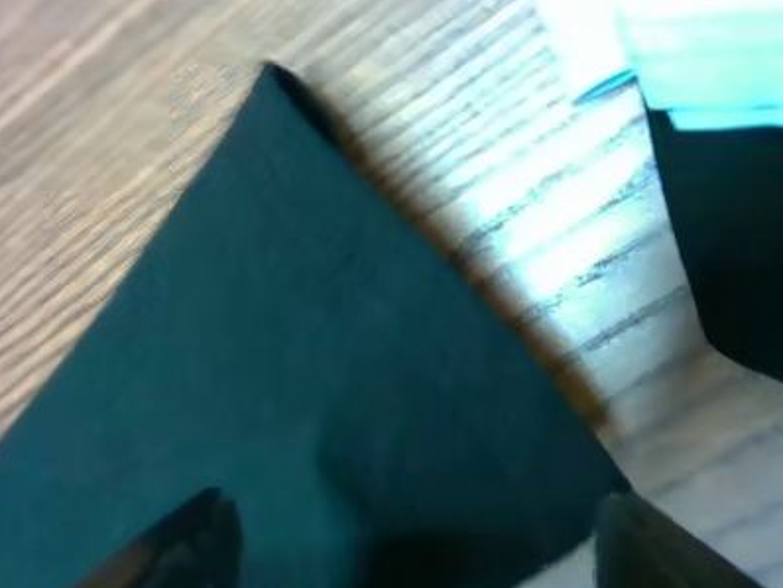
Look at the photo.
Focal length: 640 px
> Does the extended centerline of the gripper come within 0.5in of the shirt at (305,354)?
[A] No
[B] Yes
[A] No
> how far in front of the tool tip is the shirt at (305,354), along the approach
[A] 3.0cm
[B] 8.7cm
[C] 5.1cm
[C] 5.1cm
